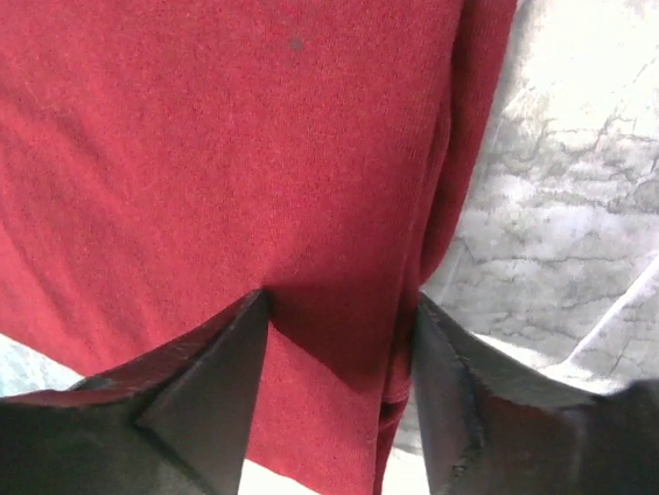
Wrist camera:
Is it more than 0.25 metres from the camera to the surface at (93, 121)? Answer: Nope
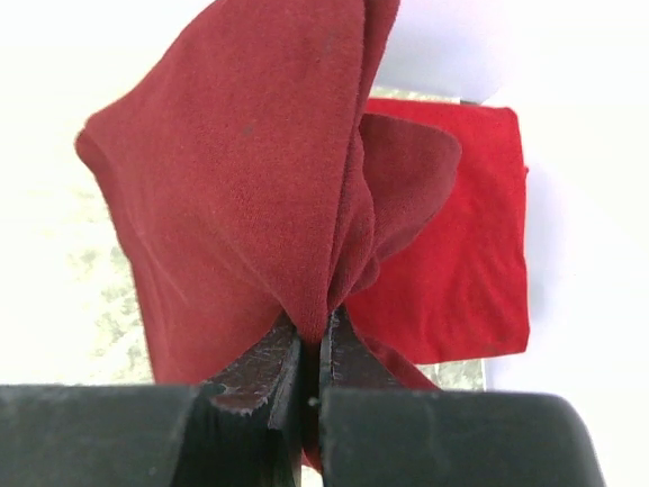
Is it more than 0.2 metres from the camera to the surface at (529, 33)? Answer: Yep
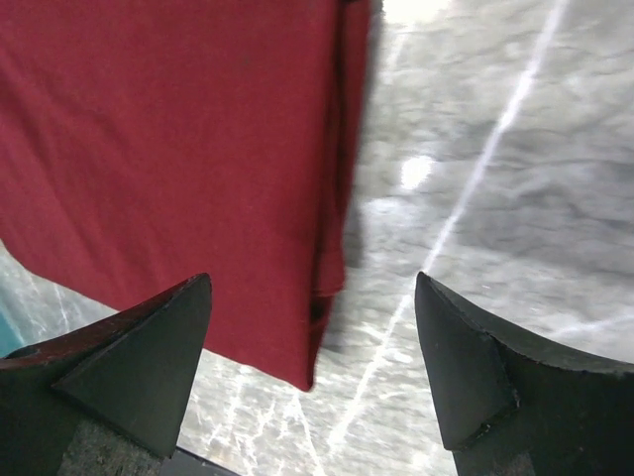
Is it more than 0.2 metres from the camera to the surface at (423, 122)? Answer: Nope
